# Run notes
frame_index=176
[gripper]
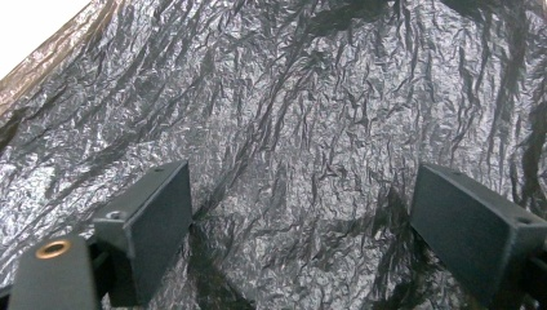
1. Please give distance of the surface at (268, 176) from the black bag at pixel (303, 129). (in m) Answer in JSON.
{"estimate_m": 0.027}
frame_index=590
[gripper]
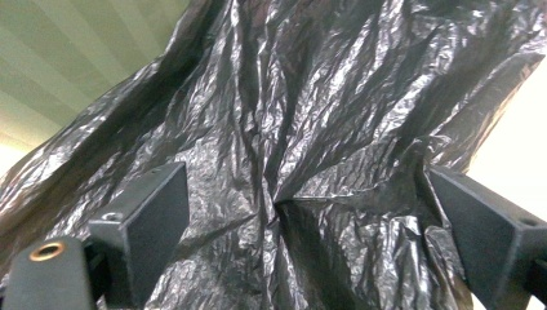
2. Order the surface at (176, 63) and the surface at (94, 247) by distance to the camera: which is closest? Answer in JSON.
{"estimate": "surface at (94, 247)"}
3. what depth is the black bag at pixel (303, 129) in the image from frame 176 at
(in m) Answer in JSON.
{"estimate_m": 0.116}
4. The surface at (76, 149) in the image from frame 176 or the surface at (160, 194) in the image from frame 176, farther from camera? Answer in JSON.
{"estimate": "surface at (76, 149) in the image from frame 176"}
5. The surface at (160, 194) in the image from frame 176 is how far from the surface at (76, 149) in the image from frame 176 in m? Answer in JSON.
{"estimate_m": 0.060}
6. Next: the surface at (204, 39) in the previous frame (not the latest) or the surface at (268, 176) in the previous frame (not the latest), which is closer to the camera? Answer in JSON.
{"estimate": "surface at (268, 176) in the previous frame (not the latest)"}
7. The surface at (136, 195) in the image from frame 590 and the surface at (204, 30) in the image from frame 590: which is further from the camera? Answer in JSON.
{"estimate": "surface at (204, 30) in the image from frame 590"}
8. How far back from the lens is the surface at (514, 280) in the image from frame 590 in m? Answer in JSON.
{"estimate_m": 0.065}
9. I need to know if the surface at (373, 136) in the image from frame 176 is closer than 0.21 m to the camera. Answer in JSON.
{"estimate": true}
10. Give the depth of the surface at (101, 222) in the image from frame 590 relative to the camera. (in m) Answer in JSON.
{"estimate_m": 0.061}
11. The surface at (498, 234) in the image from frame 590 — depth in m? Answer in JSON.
{"estimate_m": 0.067}
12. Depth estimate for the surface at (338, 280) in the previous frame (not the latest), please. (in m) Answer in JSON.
{"estimate_m": 0.087}
